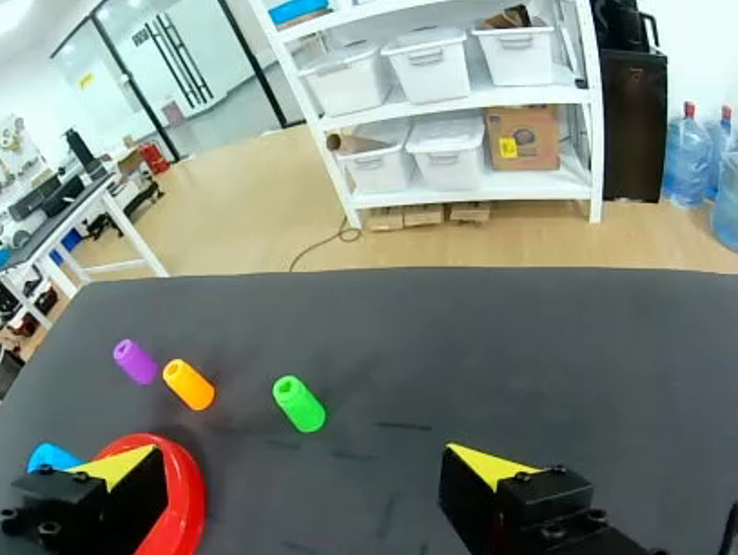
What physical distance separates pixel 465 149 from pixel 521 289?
1.120 m

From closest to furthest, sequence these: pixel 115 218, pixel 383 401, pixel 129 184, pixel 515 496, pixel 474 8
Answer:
pixel 515 496 → pixel 383 401 → pixel 474 8 → pixel 115 218 → pixel 129 184

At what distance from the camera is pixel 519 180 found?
145.6 cm

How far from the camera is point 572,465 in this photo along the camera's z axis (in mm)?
224

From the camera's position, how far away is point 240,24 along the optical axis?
8.788ft

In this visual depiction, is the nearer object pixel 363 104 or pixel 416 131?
pixel 363 104

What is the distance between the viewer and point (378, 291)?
16.13 inches

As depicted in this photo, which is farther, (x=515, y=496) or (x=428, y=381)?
(x=428, y=381)

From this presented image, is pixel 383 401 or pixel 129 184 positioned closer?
pixel 383 401

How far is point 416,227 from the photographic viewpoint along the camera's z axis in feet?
5.506

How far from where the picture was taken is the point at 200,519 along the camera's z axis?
254mm

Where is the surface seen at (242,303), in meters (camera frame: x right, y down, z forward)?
(-0.158, 0.032, 0.462)

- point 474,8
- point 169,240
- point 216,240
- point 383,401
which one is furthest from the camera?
point 169,240

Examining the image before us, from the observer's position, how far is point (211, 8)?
8.430 feet

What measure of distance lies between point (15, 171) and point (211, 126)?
2.339 m

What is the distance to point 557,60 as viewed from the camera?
4.470 ft

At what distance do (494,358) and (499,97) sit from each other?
1.161m

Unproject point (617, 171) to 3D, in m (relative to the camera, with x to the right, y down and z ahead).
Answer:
(1.041, -0.460, 1.308)

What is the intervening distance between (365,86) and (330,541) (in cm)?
140.5

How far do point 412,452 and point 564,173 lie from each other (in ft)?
4.915

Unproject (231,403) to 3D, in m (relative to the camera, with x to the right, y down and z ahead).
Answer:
(-0.136, 0.125, 0.349)

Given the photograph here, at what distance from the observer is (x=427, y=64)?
115.3cm

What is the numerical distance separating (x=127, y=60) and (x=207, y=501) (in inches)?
171.66
